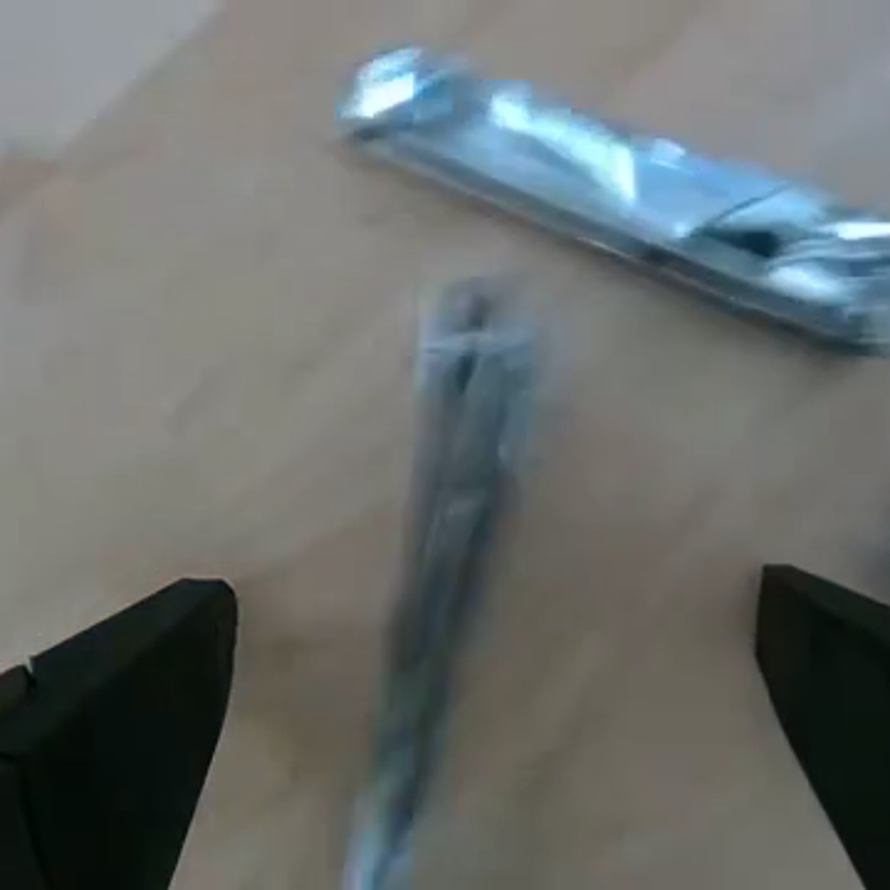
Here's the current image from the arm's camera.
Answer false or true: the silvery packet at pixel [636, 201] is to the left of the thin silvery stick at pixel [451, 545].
false

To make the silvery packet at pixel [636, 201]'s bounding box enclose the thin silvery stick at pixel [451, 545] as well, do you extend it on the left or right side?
left

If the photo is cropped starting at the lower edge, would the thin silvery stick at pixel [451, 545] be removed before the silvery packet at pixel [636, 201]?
yes

